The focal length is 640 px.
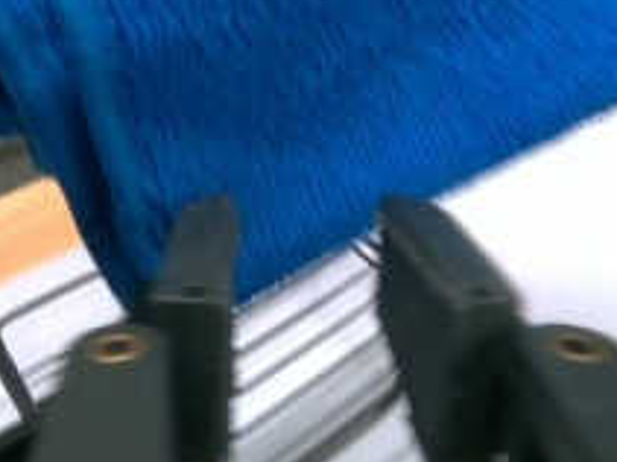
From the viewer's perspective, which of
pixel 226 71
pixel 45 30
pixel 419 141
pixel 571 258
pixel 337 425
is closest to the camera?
pixel 45 30

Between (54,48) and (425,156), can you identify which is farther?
(425,156)

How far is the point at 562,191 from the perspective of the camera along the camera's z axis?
478mm

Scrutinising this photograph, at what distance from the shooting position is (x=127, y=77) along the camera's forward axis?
0.11m

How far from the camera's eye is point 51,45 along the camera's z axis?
103 millimetres

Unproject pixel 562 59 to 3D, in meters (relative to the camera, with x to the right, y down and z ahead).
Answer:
(0.059, -0.040, 0.154)

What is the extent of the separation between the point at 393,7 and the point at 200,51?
0.148 ft

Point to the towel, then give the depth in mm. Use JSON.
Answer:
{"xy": [352, 48], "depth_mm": 134}

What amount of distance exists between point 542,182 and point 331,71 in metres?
0.39

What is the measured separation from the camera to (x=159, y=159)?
10.0 cm

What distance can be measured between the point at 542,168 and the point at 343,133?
39.7 cm

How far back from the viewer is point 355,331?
37.6 cm

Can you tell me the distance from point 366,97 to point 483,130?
29 millimetres

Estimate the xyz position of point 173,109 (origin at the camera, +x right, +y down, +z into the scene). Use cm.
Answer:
(-2.2, -2.0, 10.3)

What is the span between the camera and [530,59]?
0.15 metres

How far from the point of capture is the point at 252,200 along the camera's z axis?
11.9 cm

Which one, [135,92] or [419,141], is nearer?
[135,92]

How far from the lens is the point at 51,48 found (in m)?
0.10
